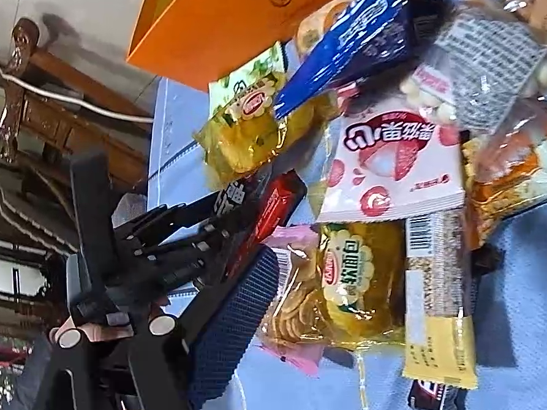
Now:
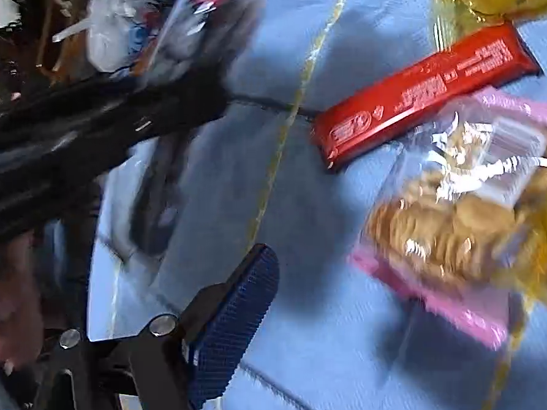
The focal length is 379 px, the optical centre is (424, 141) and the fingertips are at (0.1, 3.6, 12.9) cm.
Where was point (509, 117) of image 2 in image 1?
[275, 244]
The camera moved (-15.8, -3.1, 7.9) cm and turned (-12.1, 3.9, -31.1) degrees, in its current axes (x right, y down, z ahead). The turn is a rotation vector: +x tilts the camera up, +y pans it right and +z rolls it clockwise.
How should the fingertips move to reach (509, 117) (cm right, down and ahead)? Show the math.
Match in image 1: (275, 244)
Lens distortion: too large to triangulate
Depth by eye ≈ 14.9 cm
Right of the camera = (x − centre x) × depth ÷ focal length = (509 − 424) × 14.9 ÷ 379 = 3.3 cm
Down from the camera = (y − centre y) × depth ÷ focal length = (117 − 141) × 14.9 ÷ 379 = -0.9 cm
Offset = (right, down, depth) − fingertips = (3.3, -0.9, 14.9) − (0.1, 3.6, 12.9) = (3.2, -4.5, 2.0) cm
Would the fingertips close on that exact spot? no
